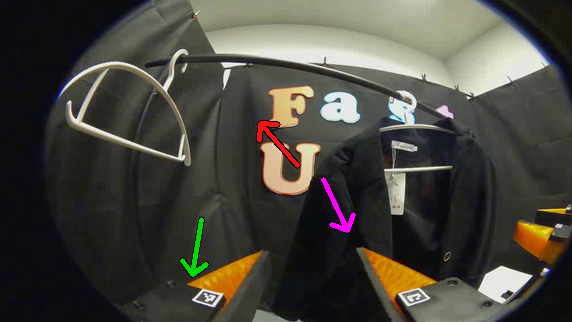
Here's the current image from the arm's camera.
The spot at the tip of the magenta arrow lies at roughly 10.8 inches from the camera.
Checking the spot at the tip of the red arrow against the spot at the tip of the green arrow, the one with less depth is the spot at the tip of the green arrow.
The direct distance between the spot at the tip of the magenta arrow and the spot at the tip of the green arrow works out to 33.6 inches.
